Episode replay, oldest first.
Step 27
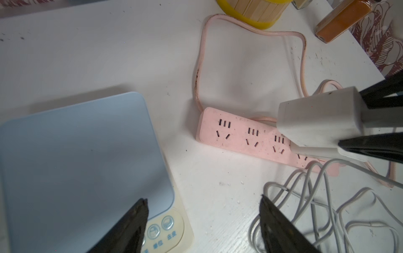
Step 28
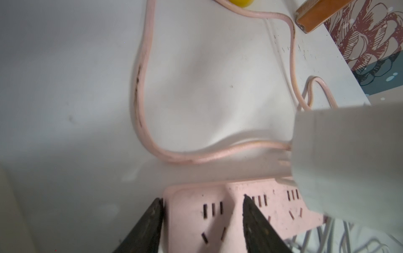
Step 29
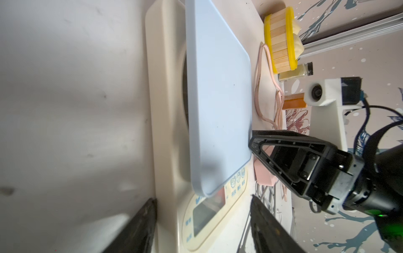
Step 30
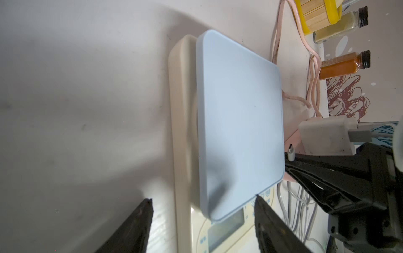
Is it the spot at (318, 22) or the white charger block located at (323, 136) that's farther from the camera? the spot at (318, 22)
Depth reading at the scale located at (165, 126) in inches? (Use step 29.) ~3.4in
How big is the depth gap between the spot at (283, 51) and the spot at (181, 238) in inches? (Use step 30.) ~6.3in
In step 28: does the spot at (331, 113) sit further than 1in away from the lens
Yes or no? yes
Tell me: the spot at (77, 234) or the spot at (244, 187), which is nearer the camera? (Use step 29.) the spot at (77, 234)
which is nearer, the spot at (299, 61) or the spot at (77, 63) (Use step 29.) the spot at (77, 63)
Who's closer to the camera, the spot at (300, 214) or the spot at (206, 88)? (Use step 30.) the spot at (206, 88)
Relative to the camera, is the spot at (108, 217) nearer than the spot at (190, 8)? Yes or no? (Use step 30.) yes
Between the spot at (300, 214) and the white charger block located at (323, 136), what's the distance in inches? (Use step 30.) ~7.1in
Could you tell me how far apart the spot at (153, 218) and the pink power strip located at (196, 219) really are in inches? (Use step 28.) ~1.0in
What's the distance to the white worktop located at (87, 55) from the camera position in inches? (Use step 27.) ~7.5in
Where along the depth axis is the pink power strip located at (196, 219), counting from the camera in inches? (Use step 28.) ~3.4in
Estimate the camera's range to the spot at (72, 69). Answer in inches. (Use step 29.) ~2.6in
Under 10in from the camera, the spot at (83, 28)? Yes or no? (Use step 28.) yes
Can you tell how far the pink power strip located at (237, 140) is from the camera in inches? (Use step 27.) ~7.2in
